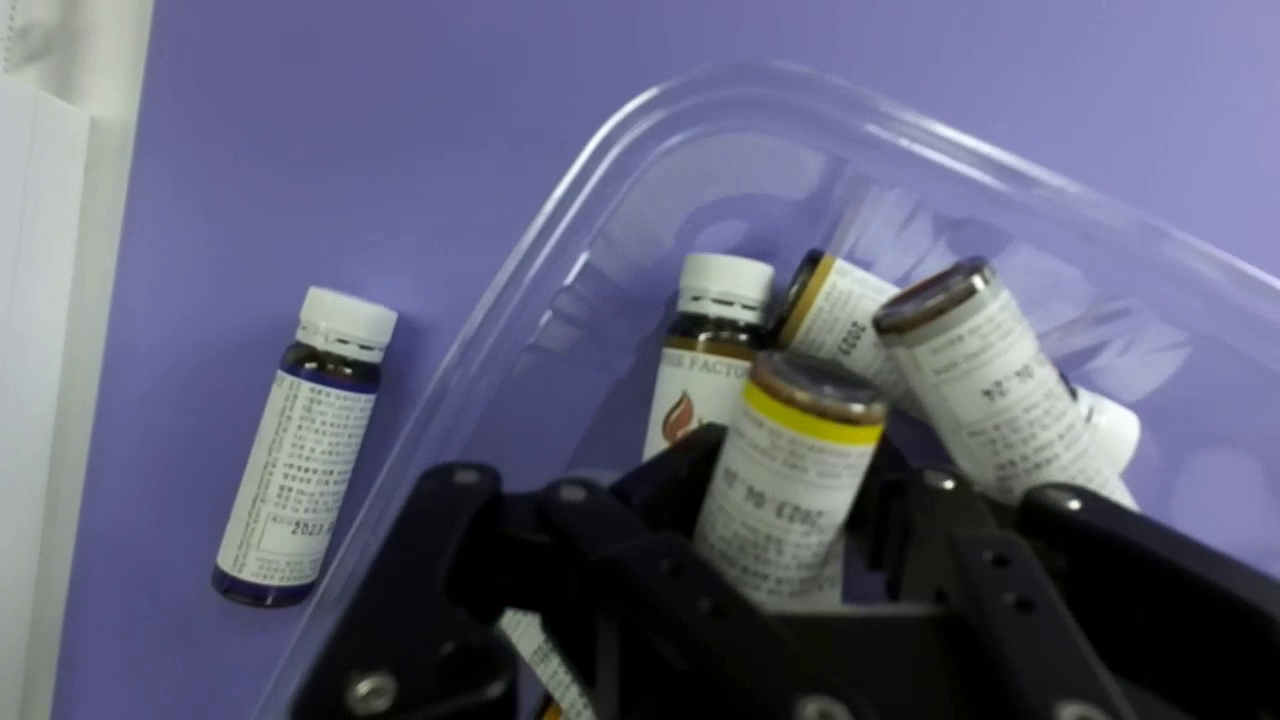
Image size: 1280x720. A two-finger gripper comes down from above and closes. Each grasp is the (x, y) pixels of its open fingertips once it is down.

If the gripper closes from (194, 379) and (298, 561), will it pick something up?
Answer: No

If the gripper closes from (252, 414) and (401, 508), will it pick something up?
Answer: Yes

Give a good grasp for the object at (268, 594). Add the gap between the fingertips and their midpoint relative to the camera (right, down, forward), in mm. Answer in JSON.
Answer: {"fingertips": [[250, 424], [412, 479]], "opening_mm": 48, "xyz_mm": [-83, 23, 194]}

